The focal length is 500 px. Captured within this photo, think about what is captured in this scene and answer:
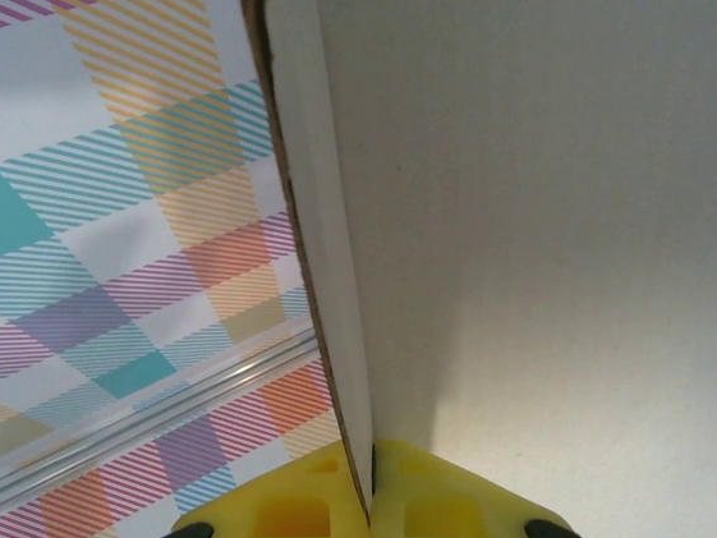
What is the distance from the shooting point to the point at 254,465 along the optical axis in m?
0.757

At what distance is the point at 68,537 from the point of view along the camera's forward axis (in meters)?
0.703

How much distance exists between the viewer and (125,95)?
363mm

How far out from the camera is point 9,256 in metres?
0.425

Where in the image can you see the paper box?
(543, 226)

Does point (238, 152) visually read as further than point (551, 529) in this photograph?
Yes

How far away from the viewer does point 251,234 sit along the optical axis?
562 mm

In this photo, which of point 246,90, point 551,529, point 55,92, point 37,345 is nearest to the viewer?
point 551,529

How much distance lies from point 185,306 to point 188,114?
0.911 ft

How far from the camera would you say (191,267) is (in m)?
0.558

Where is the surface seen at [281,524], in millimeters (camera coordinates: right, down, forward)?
(-11, 37, 71)

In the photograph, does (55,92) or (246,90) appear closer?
(55,92)

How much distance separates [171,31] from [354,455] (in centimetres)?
35.6

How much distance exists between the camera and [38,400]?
61.2 cm

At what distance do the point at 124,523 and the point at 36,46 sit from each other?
0.661m

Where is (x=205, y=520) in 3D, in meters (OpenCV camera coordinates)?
(-0.020, 0.033, 0.064)

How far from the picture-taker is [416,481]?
73mm

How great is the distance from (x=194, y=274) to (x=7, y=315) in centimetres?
18.1
